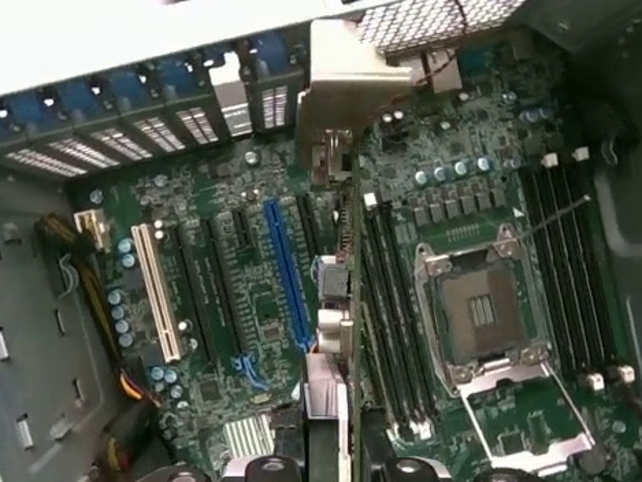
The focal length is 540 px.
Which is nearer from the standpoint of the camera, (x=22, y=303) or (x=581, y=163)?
(x=22, y=303)

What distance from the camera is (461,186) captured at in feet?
1.157

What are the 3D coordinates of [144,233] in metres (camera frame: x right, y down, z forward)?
(-0.107, -0.005, 0.323)

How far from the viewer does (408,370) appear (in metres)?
0.348

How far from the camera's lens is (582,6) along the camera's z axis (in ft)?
0.872

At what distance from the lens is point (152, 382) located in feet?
1.092

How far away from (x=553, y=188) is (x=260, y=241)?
19.3 cm

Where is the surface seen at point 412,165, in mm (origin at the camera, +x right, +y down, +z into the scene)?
(59, -48, 351)

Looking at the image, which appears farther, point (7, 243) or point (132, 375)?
point (132, 375)

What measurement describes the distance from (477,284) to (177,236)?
0.634 feet

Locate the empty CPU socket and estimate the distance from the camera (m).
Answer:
(485,300), 0.354 m

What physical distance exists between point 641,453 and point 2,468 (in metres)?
0.377

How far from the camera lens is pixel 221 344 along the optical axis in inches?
13.37

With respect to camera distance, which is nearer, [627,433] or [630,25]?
[630,25]

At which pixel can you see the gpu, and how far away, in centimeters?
[330,401], 14.0 centimeters

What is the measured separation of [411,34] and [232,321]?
0.637ft

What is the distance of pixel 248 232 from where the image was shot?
33.4cm

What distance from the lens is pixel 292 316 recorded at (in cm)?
33.9

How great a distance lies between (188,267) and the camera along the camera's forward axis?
1.096ft
